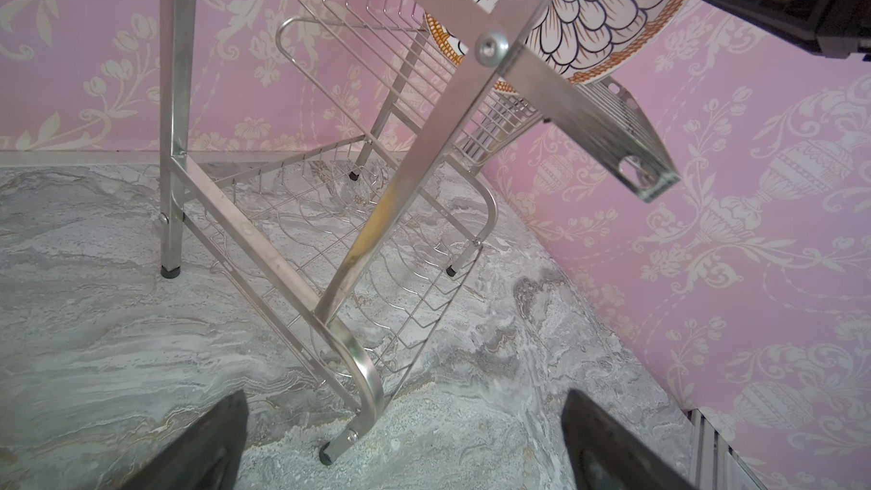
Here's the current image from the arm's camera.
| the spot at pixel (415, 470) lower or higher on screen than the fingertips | lower |
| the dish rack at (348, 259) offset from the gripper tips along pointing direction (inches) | 3.7 |
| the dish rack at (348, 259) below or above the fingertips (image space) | above |
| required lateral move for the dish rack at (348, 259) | left |
